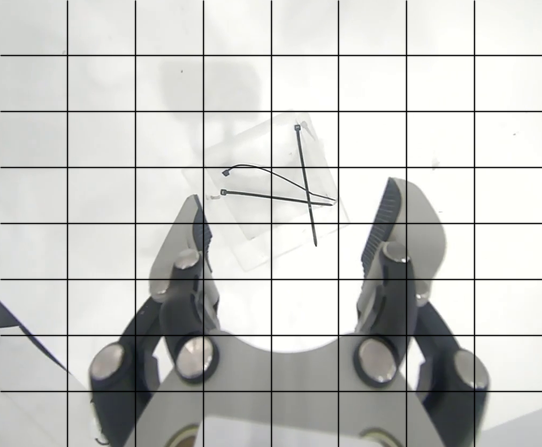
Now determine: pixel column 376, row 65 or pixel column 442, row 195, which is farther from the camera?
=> pixel column 442, row 195
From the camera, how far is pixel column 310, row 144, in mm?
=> 195 millimetres
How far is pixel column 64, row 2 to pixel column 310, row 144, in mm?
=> 190 millimetres
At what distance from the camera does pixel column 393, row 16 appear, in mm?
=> 155 millimetres
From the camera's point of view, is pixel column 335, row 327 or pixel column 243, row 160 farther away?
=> pixel column 335, row 327
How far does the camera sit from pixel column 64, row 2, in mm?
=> 144 millimetres
